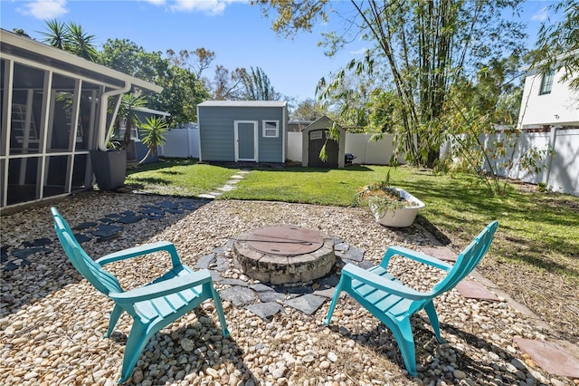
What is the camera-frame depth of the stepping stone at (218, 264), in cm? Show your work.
Opposite edges: (210, 266), (229, 266)
Physical size parallel to the image plane ≈ 21.5 cm
Size in the image = 229 - 210 = 19 px
Focal length ≈ 260 px
Depth = focal length · physical size / size in the image = 260 · 21.5 / 19 = 294.2 cm
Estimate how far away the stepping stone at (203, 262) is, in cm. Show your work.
Opposite edges: (194, 266), (215, 259)
Physical size parallel to the image plane ≈ 26.2 cm
Size in the image = √((215 - 194)² + (266 - 259)²) = 22 px
Depth = focal length · physical size / size in the image = 260 · 26.2 / 22 = 309.6 cm
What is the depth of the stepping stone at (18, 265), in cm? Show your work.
Opposite edges: (2, 269), (30, 262)
Physical size parallel to the image plane ≈ 31.2 cm
Size in the image = √((30 - 2)² + (269 - 262)²) = 29 px
Depth = focal length · physical size / size in the image = 260 · 31.2 / 29 = 279.7 cm
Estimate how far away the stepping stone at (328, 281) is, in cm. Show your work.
Opposite edges: (319, 284), (339, 277)
Physical size parallel to the image plane ≈ 22.1 cm
Size in the image = √((339 - 319)² + (284 - 277)²) = 21 px
Depth = focal length · physical size / size in the image = 260 · 22.1 / 21 = 273.6 cm
